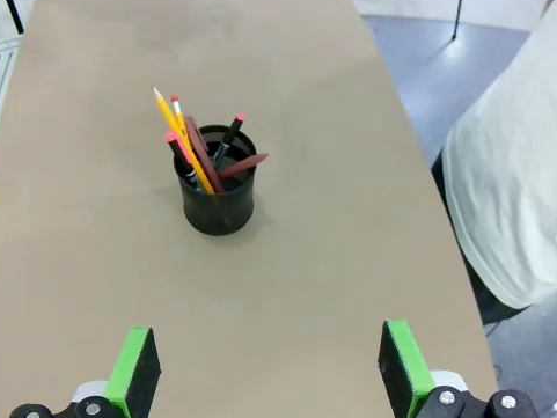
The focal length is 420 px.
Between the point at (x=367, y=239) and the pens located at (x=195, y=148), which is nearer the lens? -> the pens located at (x=195, y=148)
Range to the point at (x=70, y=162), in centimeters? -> 50.1 centimeters
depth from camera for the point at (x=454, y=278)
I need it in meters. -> 0.477 meters
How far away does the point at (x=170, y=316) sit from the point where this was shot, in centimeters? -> 42.7 centimeters
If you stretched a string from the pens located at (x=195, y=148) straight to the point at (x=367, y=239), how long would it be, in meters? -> 0.225 meters
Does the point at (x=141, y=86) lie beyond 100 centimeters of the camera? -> no
